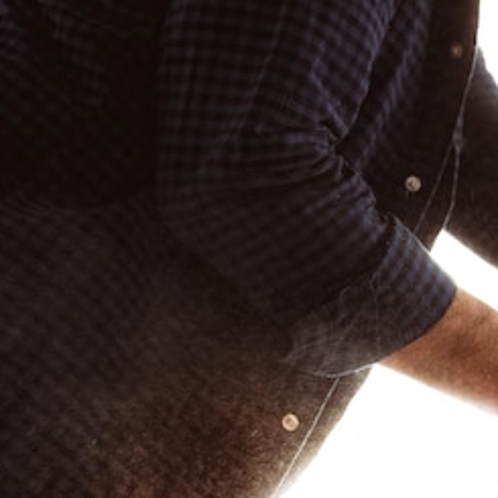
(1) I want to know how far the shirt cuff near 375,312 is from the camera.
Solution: 4.0 feet
